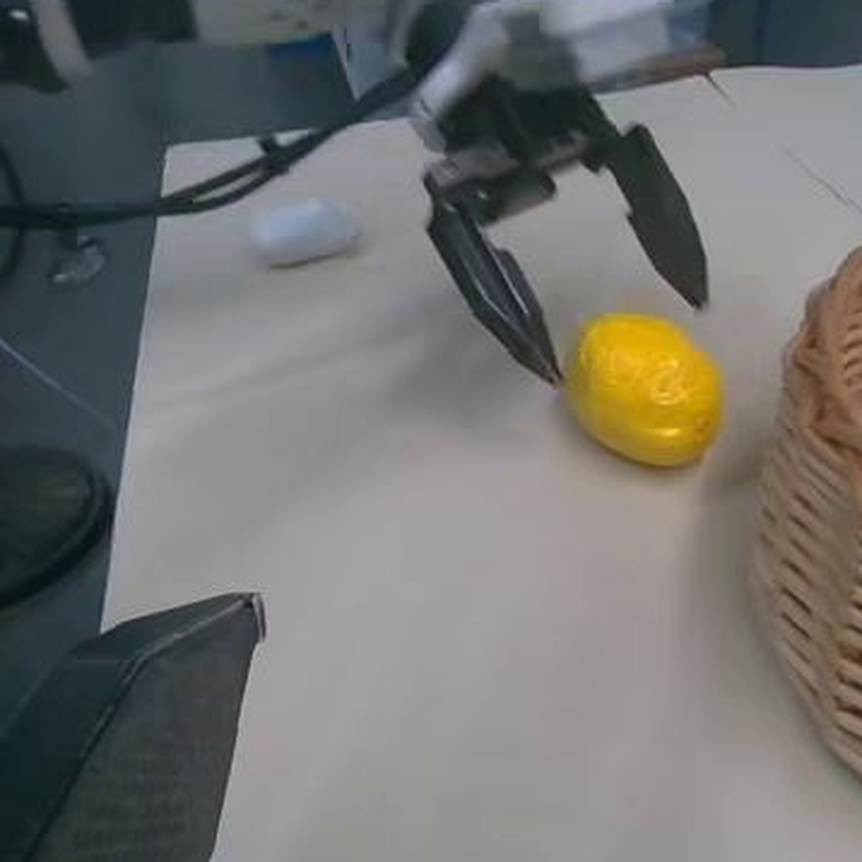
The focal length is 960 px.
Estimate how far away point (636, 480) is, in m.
0.360
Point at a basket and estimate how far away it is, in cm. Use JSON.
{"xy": [853, 550], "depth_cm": 22.9}
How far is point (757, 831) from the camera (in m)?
0.253
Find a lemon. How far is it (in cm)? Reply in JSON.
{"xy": [644, 388], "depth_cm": 34.1}
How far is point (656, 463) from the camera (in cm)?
35.6
